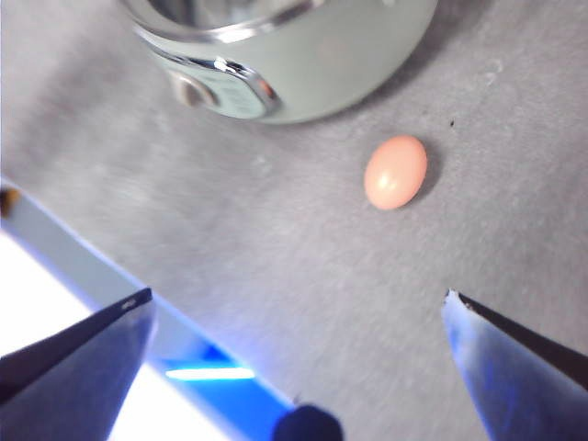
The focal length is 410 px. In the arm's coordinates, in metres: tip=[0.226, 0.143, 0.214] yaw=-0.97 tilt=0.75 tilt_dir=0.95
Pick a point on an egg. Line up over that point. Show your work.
Egg: at (397, 165)
Spot straight below the gripper: (377, 334)
Error right in the picture ≈ 0.025 m
Error up in the picture ≈ 0.116 m
Picture right, in the arm's axes = (cos(yaw), sin(yaw)) = (cos(-0.97), sin(-0.97)) = (0.565, -0.825)
Picture up, in the arm's axes = (-sin(yaw), cos(yaw)) = (0.825, 0.565)
Move = error right * picture right + error up * picture up = 0.025 * (0.565, -0.825) + 0.116 * (0.825, 0.565) = (0.110, 0.045) m
Goal = tip + move = (0.226, 0.143) + (0.110, 0.045) = (0.336, 0.188) m
Distance to move = sqrt(0.110^2 + 0.045^2) = 0.119 m
Lined up already (within 0.02 m)? 0.119 >= 0.02, so no
